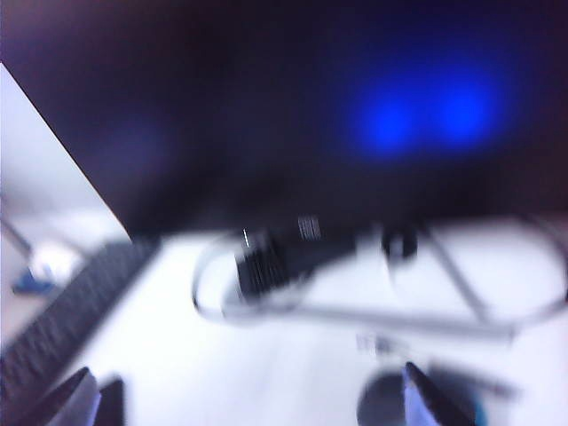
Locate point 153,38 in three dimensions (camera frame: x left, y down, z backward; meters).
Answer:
(0.110, -0.140, -0.328)

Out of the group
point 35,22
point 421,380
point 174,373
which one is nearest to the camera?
point 421,380

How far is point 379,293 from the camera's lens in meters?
0.43

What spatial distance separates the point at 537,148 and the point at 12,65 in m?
0.48

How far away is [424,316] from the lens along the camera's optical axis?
15.29 inches

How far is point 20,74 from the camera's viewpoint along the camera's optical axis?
0.41 metres

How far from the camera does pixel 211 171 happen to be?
405 mm

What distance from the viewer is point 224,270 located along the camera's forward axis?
0.56m

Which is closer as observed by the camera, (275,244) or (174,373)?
(174,373)

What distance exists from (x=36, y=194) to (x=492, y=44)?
0.77 meters

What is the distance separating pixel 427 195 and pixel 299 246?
0.19 m

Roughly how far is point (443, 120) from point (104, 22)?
281mm

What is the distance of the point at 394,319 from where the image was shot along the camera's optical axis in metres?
0.40

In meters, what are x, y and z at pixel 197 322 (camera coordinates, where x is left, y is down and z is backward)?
(0.113, 0.137, -0.499)

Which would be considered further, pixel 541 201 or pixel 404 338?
pixel 404 338

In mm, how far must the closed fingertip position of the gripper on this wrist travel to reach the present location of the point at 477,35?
244

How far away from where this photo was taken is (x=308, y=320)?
0.44m

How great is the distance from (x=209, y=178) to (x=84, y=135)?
0.489 ft

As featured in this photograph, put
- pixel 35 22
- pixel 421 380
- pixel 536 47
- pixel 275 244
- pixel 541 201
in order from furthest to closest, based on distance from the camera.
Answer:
pixel 275 244
pixel 35 22
pixel 541 201
pixel 536 47
pixel 421 380

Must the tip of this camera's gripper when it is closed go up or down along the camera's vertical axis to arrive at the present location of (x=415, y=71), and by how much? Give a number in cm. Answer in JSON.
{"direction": "up", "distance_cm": 13.2}

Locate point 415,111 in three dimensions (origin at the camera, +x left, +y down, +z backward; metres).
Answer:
(-0.091, -0.072, -0.292)

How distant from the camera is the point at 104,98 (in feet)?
1.28

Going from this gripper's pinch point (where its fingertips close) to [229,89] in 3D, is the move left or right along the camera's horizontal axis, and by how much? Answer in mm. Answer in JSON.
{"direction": "left", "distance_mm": 40}

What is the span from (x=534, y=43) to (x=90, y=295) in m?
0.60

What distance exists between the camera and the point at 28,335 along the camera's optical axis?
1.863 feet

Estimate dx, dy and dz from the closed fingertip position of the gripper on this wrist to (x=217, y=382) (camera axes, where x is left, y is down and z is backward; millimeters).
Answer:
(65, 140, -323)

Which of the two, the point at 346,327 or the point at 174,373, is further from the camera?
the point at 174,373
